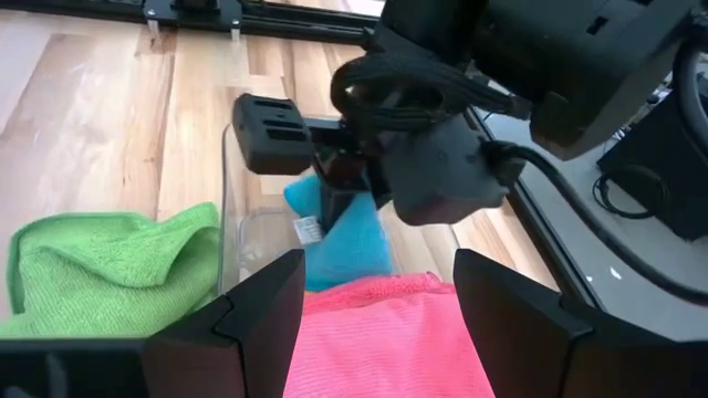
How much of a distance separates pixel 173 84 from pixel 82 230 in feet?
0.733

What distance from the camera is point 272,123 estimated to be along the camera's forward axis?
0.194 m

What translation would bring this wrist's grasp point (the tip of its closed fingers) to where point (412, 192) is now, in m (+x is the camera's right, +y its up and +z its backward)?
(0.021, 0.023, -0.078)

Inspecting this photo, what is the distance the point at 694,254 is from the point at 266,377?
96.79 inches

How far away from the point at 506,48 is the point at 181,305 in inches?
9.80

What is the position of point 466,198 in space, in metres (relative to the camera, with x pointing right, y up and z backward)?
(0.059, 0.002, -0.182)

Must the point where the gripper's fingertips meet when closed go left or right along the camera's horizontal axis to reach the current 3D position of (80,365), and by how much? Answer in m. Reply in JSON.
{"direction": "left", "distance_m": 0.037}

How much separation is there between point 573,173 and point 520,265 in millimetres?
1931

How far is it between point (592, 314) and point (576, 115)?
10.0cm

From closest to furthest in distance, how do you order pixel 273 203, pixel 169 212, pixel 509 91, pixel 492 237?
1. pixel 509 91
2. pixel 169 212
3. pixel 273 203
4. pixel 492 237

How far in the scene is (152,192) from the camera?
0.333 meters

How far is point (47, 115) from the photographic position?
360mm

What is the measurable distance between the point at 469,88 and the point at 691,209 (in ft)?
7.471

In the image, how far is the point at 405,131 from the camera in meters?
0.191

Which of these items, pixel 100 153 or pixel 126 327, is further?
pixel 100 153

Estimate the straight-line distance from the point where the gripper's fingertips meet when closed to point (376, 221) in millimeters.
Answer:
145

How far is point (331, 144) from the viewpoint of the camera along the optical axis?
226mm

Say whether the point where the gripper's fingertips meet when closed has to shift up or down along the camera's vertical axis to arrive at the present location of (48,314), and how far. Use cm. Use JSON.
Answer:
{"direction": "down", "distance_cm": 5.2}

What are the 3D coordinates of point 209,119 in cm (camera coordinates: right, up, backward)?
(-16.3, 9.4, -41.0)

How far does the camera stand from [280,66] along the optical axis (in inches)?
19.98

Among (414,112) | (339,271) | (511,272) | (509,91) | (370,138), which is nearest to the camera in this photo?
(511,272)

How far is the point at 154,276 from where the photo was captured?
9.45 inches

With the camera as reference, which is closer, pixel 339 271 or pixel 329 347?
pixel 329 347

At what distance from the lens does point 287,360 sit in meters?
0.086

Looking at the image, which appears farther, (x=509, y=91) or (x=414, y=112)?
(x=414, y=112)

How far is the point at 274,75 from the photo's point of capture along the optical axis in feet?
1.610

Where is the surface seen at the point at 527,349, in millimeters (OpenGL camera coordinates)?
(35, -30, -71)
